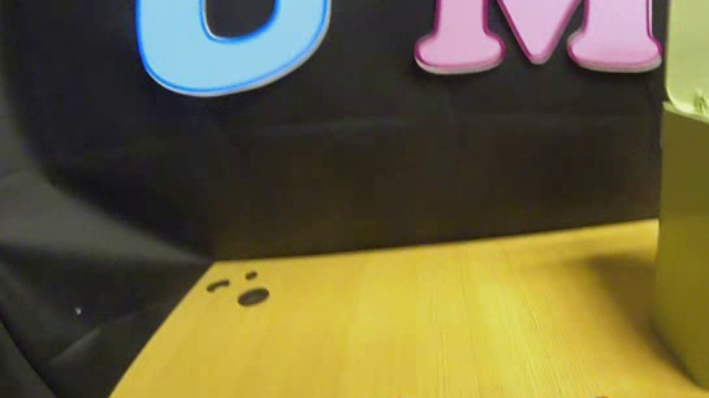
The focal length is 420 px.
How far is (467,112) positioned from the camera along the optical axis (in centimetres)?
52.1

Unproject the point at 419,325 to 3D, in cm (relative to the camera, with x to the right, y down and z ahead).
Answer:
(6.8, 16.2, 45.0)

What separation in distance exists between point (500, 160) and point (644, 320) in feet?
1.018

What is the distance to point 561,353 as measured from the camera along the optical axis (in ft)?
1.153

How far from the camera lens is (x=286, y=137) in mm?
569

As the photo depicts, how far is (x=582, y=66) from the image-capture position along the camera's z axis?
1.532 ft

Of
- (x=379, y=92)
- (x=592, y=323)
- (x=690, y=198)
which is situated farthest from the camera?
(x=379, y=92)

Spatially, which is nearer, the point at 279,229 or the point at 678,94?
the point at 678,94

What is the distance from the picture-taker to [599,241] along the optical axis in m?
0.549

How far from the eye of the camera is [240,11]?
1.485 feet

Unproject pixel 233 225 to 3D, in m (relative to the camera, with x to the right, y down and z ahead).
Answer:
(-0.200, 0.045, 0.663)

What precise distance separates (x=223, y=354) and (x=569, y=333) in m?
0.403

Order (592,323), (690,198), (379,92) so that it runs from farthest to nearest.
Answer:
(379,92) > (592,323) > (690,198)

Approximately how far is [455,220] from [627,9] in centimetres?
42.3

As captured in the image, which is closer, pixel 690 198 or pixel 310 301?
pixel 690 198

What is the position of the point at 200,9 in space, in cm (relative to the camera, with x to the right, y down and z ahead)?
(-21.5, -25.9, 45.3)

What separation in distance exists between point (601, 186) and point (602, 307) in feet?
0.782

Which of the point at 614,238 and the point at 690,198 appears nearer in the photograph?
the point at 690,198

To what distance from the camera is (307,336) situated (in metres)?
0.470

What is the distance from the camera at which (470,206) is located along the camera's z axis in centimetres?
58.8

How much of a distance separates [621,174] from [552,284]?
9.20 inches

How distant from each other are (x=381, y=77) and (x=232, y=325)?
0.407 m

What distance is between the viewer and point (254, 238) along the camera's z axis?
2.203ft
